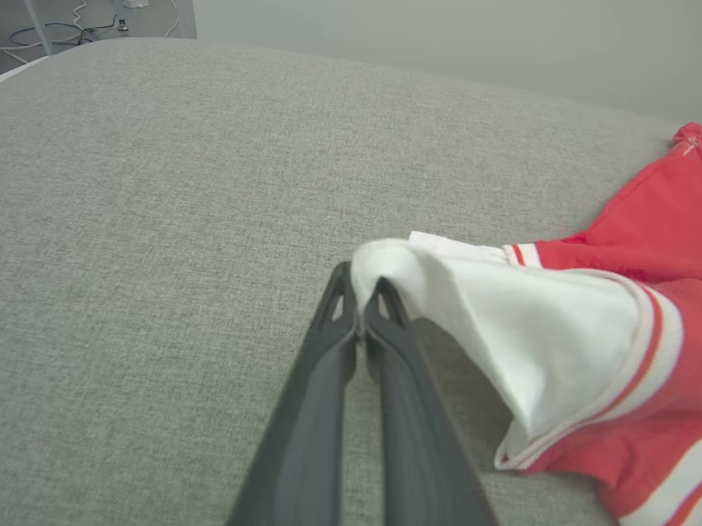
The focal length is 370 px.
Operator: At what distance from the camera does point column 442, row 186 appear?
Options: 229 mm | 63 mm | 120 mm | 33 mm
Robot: 229 mm
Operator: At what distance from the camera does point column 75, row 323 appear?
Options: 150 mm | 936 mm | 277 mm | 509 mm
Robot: 150 mm
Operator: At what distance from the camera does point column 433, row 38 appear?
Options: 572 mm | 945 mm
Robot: 572 mm
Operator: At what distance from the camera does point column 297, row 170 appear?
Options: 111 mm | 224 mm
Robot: 224 mm
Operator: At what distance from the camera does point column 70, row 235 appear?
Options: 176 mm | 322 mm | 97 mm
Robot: 176 mm
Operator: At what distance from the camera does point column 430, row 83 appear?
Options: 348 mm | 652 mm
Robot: 348 mm
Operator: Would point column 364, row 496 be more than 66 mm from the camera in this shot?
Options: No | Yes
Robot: Yes
